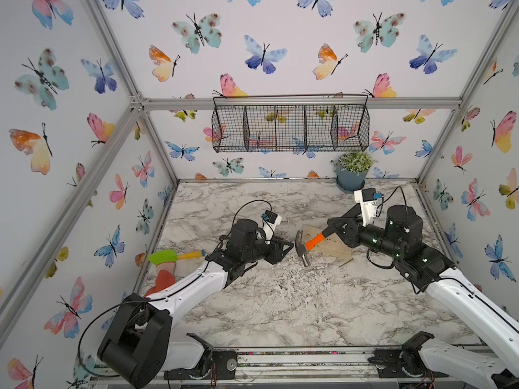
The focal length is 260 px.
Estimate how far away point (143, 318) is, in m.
0.464
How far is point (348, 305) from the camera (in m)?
0.869
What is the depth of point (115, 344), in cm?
42.5
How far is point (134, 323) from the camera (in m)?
0.467
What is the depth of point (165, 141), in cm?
110.9
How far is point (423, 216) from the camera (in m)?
1.112
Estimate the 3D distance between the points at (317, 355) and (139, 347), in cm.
54.2
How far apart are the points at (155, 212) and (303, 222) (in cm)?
63.9
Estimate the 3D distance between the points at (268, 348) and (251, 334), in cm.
6.7
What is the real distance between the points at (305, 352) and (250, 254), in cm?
36.0
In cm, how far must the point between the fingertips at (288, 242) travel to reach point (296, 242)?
5.9
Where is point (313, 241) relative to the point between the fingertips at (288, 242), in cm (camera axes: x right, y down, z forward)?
7.2, -1.5, -9.4
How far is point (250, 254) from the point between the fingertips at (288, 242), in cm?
17.0
